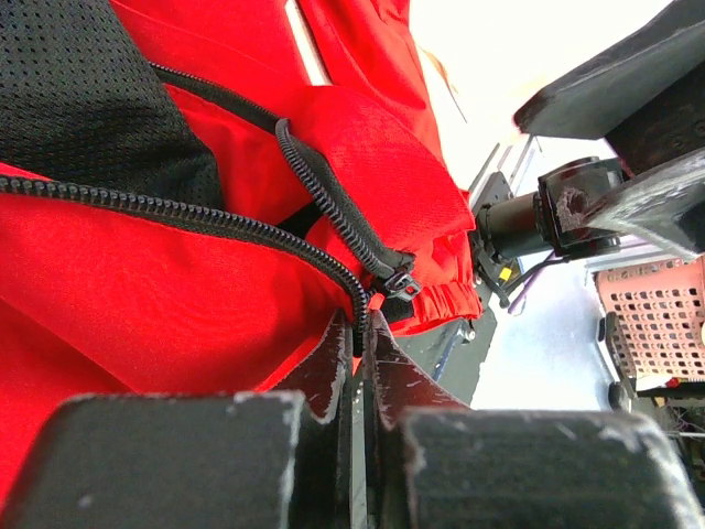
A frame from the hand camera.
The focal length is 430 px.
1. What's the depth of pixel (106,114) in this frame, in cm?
It's 13.6cm away.
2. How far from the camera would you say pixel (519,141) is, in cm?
61.9cm or so.
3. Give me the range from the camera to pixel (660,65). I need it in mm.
About 135mm from the camera.
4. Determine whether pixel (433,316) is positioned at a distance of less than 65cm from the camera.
yes
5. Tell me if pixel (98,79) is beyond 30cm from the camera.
no
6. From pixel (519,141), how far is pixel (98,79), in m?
0.592m or so.
